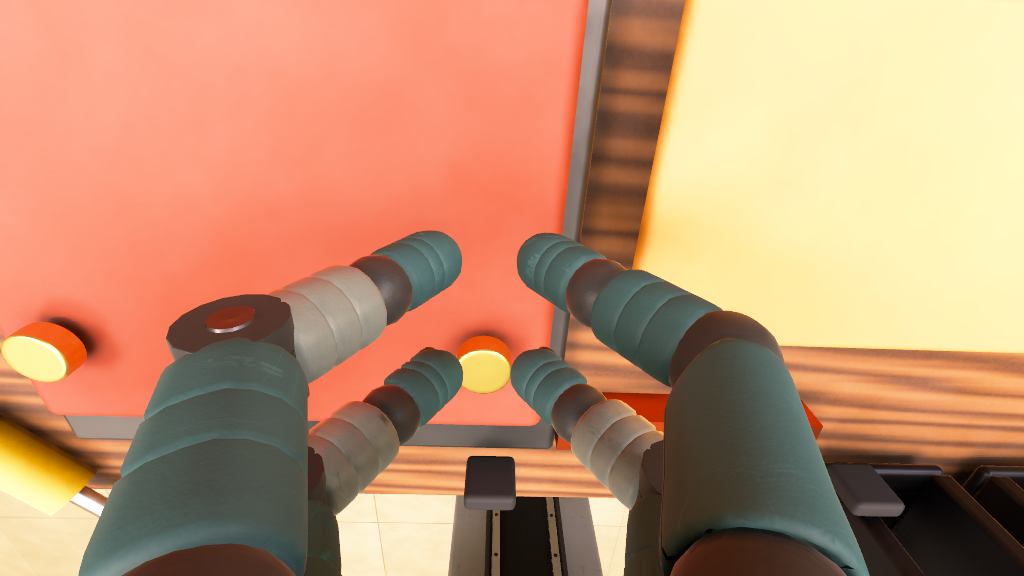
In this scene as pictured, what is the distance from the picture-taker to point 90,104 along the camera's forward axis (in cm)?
15.0

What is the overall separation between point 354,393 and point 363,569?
6.489 feet

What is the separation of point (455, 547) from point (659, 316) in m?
0.668

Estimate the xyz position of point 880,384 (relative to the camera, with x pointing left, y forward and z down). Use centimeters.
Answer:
(-20.8, 25.6, 5.4)

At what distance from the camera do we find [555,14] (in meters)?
0.139

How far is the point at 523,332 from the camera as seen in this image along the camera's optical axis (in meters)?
0.197

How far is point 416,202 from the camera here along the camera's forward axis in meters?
0.168

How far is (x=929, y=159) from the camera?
0.477 ft

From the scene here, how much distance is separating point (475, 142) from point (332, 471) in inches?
4.40

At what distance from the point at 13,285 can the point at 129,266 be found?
5.0cm

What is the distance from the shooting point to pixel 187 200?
16.6 centimetres

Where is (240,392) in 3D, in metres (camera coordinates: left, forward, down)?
(0.035, 0.058, 0.013)

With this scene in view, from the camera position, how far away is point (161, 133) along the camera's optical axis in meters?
0.154

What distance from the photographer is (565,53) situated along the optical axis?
0.145 meters

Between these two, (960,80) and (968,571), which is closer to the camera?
(960,80)

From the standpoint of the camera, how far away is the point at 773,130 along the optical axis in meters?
0.140

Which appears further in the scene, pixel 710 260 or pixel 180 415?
pixel 710 260

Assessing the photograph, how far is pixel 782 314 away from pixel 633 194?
3.01 inches

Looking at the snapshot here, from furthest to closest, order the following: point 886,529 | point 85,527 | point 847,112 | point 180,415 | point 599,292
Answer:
1. point 85,527
2. point 886,529
3. point 847,112
4. point 599,292
5. point 180,415

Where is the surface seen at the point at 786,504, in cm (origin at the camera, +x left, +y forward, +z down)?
(-2.8, 4.5, 2.2)

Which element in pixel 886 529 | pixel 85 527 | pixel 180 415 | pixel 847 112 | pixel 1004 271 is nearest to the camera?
pixel 180 415

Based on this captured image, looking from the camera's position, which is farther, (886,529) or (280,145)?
(886,529)

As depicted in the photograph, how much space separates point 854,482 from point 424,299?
0.866 feet
